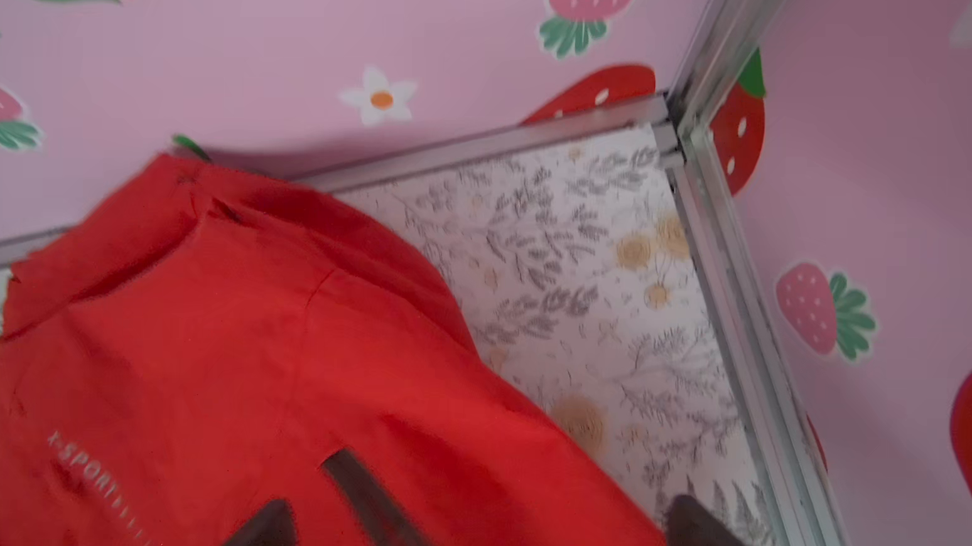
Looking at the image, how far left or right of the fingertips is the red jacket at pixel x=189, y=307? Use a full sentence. The arm's lateral step to align the jaws with the red jacket at pixel x=189, y=307 is 20.7 centimeters to the left.
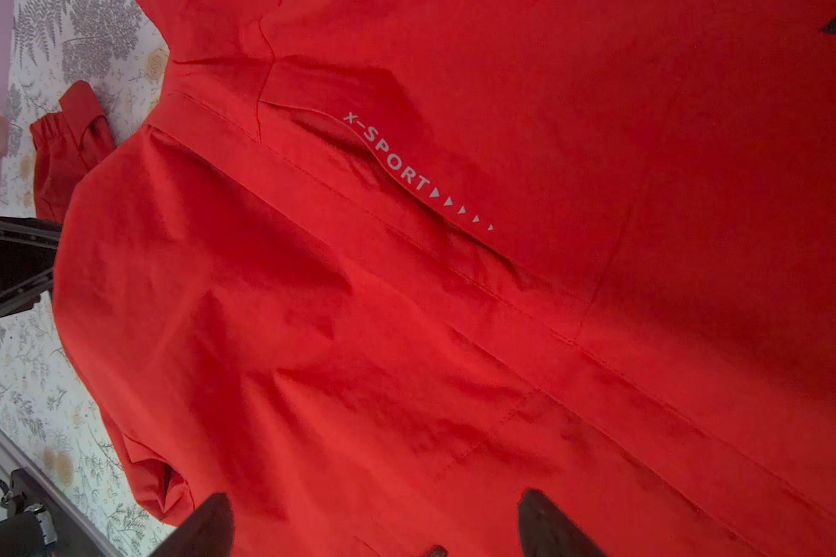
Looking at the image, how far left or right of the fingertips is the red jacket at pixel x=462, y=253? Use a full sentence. The arm's lateral step to align the jaws with the red jacket at pixel x=462, y=253 is 4.4 centimeters to the right.
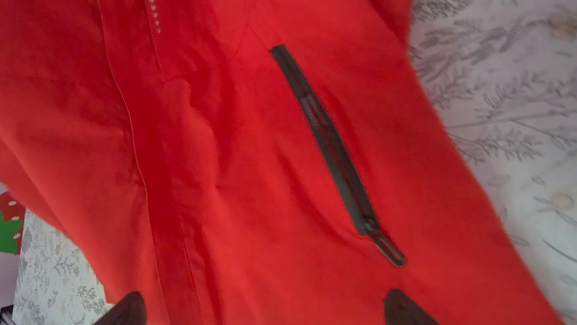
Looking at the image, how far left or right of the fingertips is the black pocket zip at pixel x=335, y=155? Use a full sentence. The arm's lateral step to align the jaws with the black pocket zip at pixel x=335, y=155 is 5.2 centimeters to the right.
